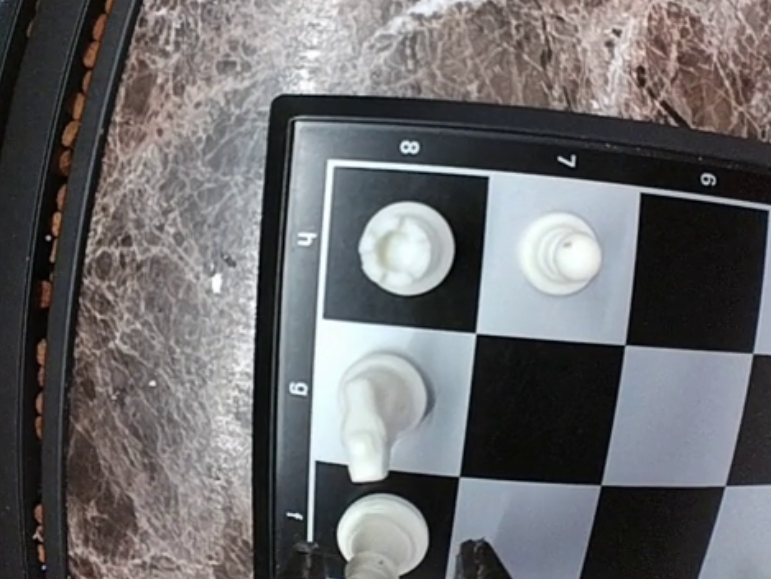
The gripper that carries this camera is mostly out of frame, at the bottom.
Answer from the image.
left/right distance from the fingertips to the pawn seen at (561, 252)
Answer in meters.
0.033 metres right
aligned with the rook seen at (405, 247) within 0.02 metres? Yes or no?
no
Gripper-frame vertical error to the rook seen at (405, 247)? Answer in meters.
0.047 metres up
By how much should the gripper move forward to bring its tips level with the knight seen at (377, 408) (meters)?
about 0.010 metres
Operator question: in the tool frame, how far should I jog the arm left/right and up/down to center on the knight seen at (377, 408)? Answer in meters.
0.002 metres left / 0.030 metres up
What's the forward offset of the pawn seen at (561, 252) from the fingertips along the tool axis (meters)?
about 0.036 metres
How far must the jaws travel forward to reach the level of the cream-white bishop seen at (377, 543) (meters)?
about 0.010 metres
